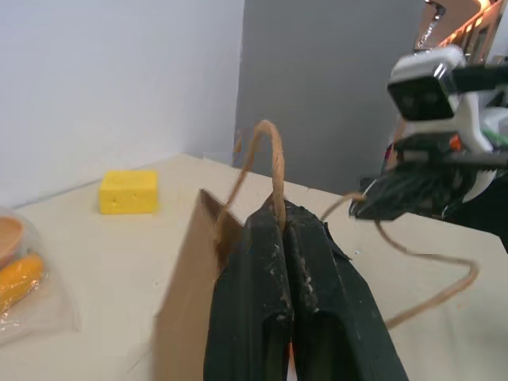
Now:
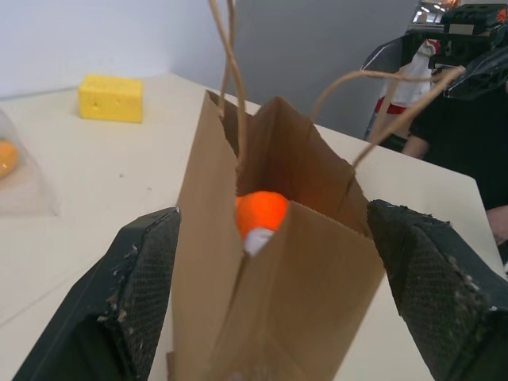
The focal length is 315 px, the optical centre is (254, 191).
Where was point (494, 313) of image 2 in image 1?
on the gripper
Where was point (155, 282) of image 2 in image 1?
on the gripper
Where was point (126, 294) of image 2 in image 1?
on the gripper
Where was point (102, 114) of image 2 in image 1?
[121, 209]
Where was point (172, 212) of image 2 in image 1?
on the gripper
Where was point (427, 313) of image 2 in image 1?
on the gripper
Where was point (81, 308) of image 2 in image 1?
on the gripper
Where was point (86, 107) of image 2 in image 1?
[105, 204]
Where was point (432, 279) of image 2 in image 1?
on the gripper
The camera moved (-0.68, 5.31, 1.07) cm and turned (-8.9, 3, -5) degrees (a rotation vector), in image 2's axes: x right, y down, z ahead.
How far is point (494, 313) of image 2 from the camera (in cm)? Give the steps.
Same point in image 1: it moves with the camera, so can't triangulate
Estimated depth ≈ 5.7 cm
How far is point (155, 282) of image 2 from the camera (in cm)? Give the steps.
Same point in image 1: it moves with the camera, so can't triangulate
Estimated depth ≈ 7.6 cm
